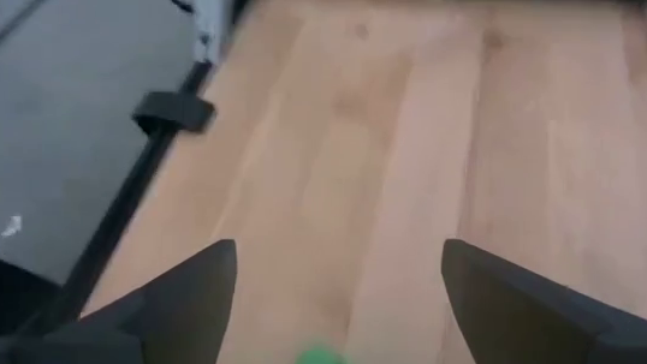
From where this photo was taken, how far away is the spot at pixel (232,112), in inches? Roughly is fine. Along the camera's viewing axis, the spot at pixel (232,112) is 11 inches out.
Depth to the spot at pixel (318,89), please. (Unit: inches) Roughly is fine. Measured from the camera, the spot at pixel (318,89) is 11 inches away.
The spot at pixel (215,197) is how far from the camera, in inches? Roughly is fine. The camera is separated from the spot at pixel (215,197) by 10 inches.
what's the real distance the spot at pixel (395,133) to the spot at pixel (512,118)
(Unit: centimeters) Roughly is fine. In the real scene, the spot at pixel (395,133) and the spot at pixel (512,118) are separated by 8 centimeters, point to point.
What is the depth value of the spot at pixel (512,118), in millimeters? Seen from the camera, the spot at pixel (512,118) lies at a depth of 258 millimeters.
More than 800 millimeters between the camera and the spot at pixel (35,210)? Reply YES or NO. YES
